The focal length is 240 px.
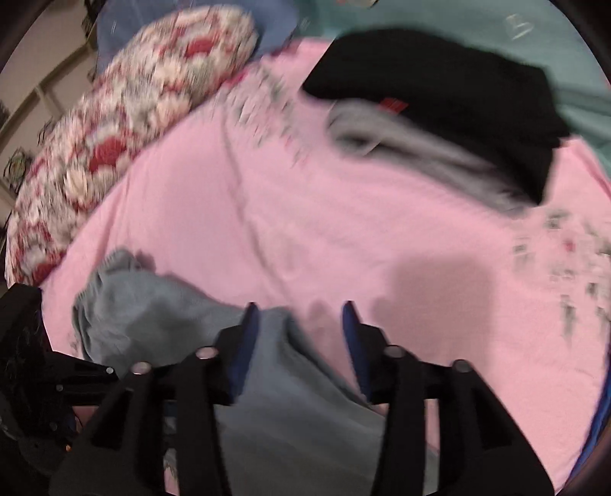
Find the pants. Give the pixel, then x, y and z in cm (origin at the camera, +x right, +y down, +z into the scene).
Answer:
[275,382], at (-1.9, 9.5, 14.9)

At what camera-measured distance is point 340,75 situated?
174 mm

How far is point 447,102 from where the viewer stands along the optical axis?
13.6 centimetres

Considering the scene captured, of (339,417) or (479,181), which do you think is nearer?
(339,417)

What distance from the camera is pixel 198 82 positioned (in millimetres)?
345

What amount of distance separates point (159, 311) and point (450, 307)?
25.9cm

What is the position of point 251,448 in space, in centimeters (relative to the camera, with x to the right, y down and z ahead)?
(-3.8, 14.9, 12.5)

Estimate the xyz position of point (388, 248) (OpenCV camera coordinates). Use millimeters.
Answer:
(73, 0, 192)

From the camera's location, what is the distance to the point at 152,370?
6.3 cm

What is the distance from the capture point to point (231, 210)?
0.241 metres

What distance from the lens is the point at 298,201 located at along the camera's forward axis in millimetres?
229

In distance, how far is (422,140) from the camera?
0.175m

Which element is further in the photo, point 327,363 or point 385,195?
point 385,195

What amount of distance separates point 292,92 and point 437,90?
260mm

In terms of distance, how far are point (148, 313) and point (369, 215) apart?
0.768 feet

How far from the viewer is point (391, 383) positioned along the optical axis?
64mm

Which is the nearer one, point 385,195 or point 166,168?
point 385,195

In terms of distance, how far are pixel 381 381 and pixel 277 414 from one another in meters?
0.114
